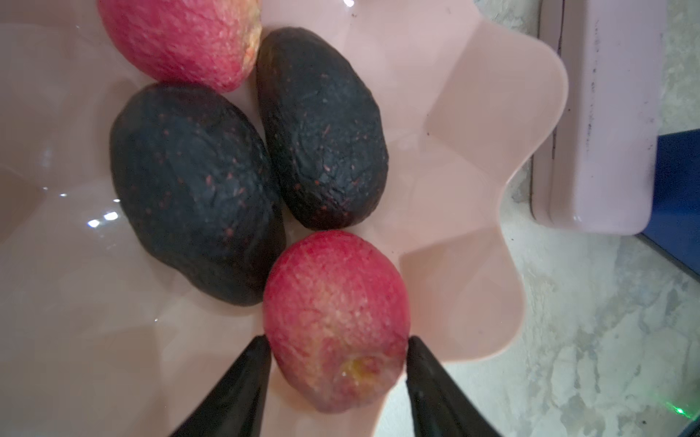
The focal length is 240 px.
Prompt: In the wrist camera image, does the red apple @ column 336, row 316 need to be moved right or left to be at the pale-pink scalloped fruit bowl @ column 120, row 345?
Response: Left.

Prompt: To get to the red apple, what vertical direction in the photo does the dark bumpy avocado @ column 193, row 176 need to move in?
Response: Down.

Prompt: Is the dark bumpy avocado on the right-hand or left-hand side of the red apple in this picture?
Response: Left.

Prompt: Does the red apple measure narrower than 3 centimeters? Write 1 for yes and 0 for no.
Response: 0

